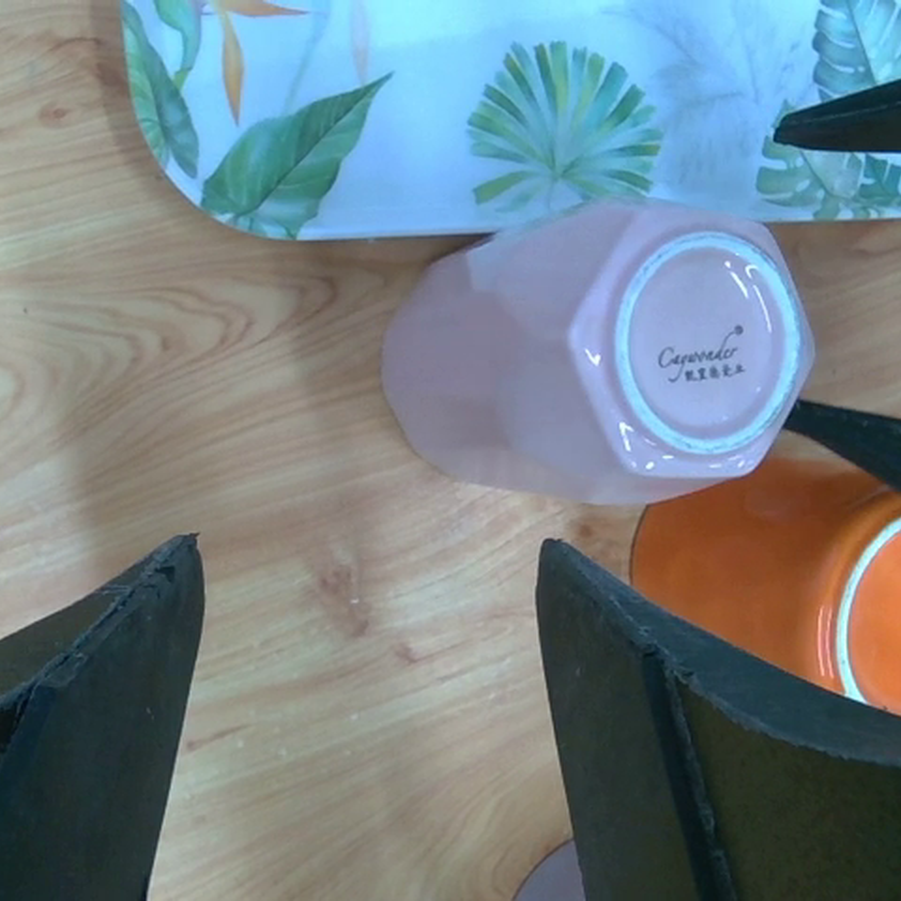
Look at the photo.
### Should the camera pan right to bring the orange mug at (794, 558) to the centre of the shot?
yes

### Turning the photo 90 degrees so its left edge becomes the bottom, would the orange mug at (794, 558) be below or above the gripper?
above

